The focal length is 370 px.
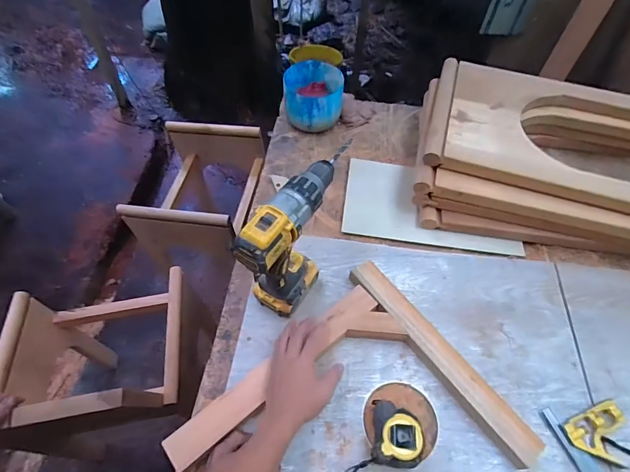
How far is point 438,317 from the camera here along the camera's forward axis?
0.705 meters

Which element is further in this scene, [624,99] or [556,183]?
[624,99]

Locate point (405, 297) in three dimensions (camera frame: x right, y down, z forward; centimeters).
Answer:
(17.3, 11.7, 70.6)

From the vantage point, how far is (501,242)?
0.813 meters

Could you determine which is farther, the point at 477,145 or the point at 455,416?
the point at 477,145

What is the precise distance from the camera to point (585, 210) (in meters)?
0.765

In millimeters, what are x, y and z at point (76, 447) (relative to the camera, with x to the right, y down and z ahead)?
(-827, 734, 1288)

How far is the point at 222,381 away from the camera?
63.1 centimetres

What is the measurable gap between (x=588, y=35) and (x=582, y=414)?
6.418 ft

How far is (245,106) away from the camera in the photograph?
7.748 ft

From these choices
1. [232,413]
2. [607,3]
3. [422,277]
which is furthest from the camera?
[607,3]

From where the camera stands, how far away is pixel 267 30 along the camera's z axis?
6.873ft

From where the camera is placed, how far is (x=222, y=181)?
2.240 metres

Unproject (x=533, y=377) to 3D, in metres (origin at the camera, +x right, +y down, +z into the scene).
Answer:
(0.381, 0.248, 0.649)

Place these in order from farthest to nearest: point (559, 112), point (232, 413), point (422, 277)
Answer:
point (559, 112)
point (422, 277)
point (232, 413)

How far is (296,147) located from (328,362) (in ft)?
1.885

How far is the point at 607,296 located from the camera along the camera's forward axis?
0.755 m

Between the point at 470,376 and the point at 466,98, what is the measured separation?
0.638m

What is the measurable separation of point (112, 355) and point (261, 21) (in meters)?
1.849

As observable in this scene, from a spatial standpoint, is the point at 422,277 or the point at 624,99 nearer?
the point at 422,277

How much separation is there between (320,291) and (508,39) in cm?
193.6

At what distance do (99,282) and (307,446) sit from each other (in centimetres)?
174.4

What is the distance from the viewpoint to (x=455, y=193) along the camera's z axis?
773 millimetres
